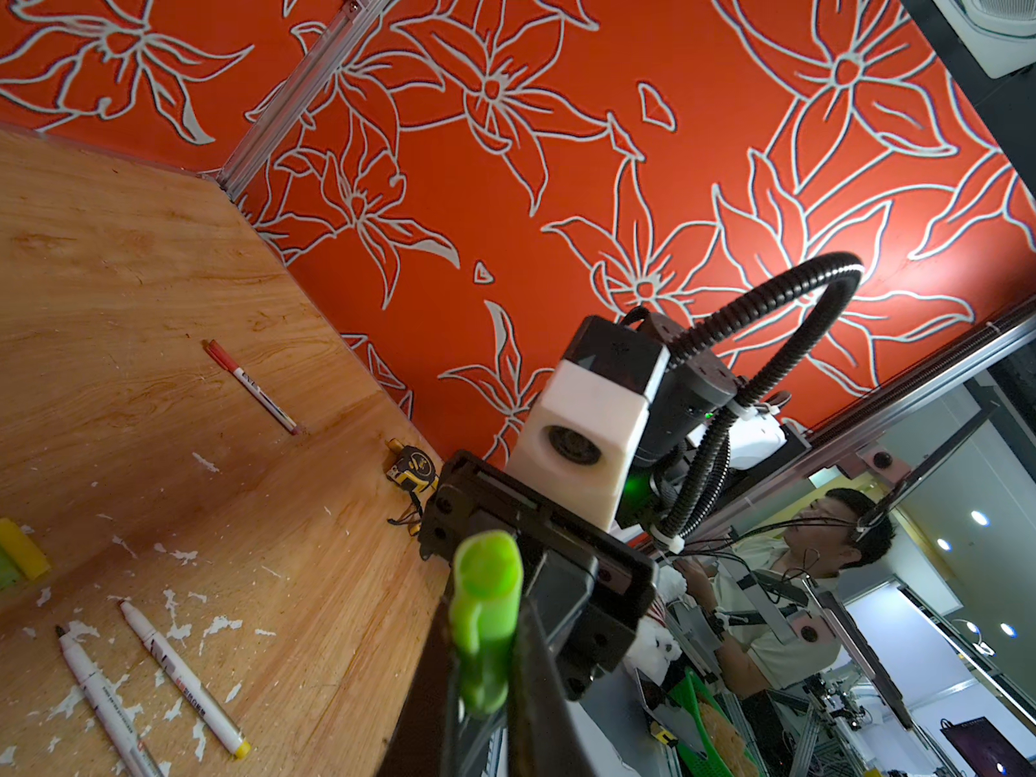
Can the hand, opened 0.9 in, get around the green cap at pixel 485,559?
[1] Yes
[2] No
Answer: 1
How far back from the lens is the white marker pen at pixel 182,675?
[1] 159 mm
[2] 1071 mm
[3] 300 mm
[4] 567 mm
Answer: 3
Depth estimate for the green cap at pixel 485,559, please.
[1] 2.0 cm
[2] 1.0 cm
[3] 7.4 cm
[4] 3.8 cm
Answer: 3
